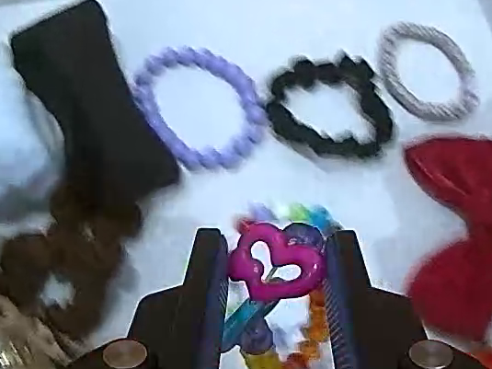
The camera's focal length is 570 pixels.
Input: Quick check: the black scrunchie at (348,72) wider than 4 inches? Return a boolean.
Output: False
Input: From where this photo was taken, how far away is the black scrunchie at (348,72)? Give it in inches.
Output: 11.8
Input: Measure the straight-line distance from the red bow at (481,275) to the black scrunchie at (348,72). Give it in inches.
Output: 4.9
